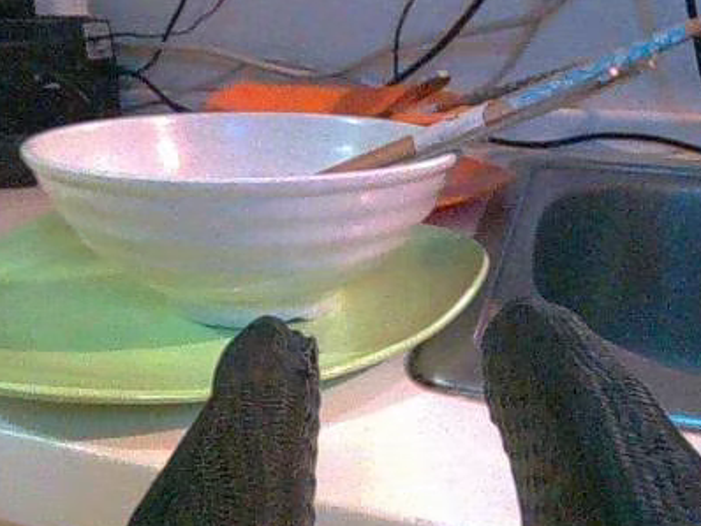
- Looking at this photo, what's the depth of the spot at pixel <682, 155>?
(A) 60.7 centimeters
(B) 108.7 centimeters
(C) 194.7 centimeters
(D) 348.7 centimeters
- A
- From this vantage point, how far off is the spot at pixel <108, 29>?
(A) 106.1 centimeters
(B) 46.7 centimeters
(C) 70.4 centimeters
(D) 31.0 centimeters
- C
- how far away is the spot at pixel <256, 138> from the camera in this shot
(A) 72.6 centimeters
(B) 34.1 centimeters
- B
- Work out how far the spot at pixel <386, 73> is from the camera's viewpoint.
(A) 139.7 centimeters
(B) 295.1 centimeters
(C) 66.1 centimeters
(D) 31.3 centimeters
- C
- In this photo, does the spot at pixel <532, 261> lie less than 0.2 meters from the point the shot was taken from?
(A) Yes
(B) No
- B
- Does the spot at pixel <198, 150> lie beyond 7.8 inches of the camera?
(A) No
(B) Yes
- B
